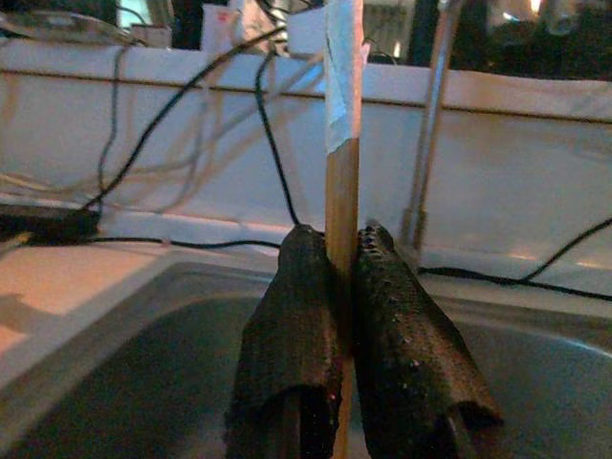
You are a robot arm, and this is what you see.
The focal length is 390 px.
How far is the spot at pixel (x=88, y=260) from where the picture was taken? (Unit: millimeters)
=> 436
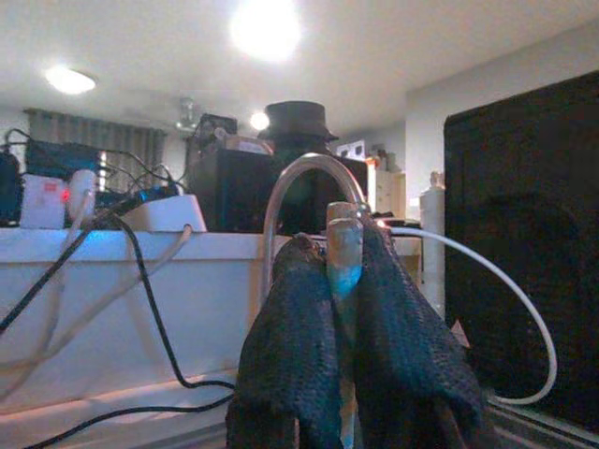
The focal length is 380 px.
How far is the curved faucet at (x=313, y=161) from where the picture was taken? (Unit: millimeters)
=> 437
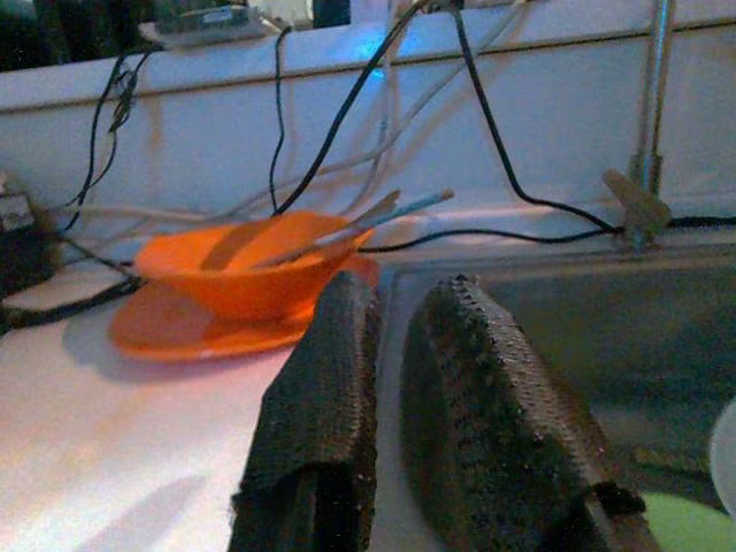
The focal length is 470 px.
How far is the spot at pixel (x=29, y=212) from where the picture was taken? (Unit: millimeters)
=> 548
